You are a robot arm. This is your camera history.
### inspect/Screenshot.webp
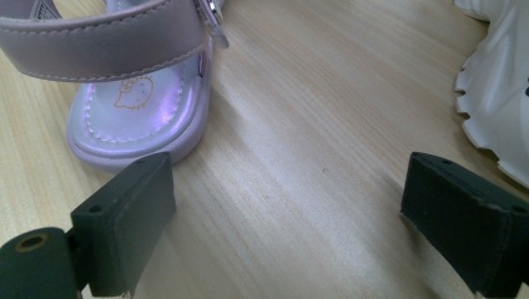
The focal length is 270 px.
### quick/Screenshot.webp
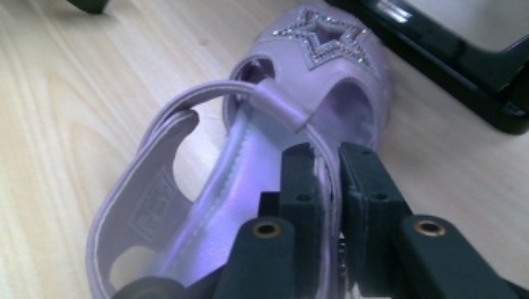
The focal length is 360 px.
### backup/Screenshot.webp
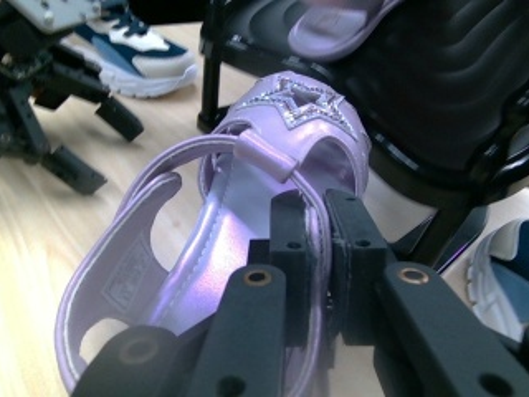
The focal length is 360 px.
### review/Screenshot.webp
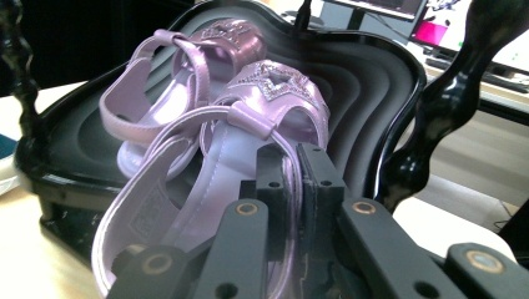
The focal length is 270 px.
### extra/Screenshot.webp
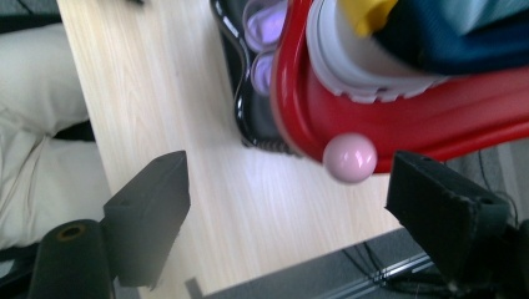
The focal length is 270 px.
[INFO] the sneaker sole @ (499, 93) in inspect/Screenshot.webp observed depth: 10 cm.
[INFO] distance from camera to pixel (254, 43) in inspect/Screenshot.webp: 14 cm.
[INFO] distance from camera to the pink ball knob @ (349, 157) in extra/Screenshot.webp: 16 cm.
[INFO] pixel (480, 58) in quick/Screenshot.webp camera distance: 18 cm.
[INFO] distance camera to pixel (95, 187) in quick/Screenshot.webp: 16 cm.
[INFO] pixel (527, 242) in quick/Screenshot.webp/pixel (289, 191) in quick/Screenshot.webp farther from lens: Pixel (527, 242) in quick/Screenshot.webp.
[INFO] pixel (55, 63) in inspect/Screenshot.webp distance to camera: 7 cm.
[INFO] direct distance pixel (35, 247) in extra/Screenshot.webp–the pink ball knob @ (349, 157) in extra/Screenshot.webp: 67 cm.
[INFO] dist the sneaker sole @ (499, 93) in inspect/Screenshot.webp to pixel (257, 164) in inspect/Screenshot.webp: 10 cm.
